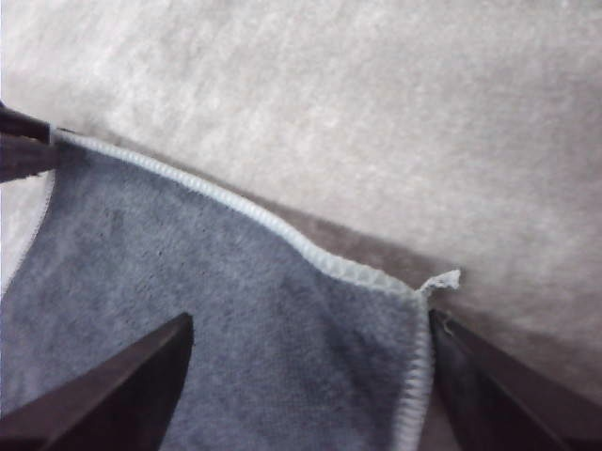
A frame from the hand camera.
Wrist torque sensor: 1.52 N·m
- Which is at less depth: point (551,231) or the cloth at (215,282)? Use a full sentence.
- Out of point (551,231) and the cloth at (215,282), closest to the camera is point (551,231).
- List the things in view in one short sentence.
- There is a dark grey-blue cloth with pale stitching, a light grey fabric-like surface, and some dark gripper parts.
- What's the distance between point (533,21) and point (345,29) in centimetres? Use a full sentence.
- Measured point to point, point (533,21) and point (345,29) are 7.6 centimeters apart.
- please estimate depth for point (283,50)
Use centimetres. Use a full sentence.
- The distance between the camera and point (283,50) comes out to 20.6 centimeters.
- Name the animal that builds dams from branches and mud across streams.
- The beaver
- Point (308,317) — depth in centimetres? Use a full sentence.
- The camera sees point (308,317) at a depth of 15.0 centimeters.
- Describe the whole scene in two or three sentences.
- A dark grey-blue cloth with a whitish stitched border lies on a light grey, soft-looking surface. One corner of the cloth, with a small loose tuft of thread, points to the right. Dark, blurry shapes that look like parts of the gripper show at the left edge and along the bottom.
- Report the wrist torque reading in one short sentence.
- The wrist torque reading is 1.52 N·m.
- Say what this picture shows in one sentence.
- A dark grey-blue cloth with pale stitched edges lies on a light grey, fabric-like surface, with dark gripper parts at the edges of the view.
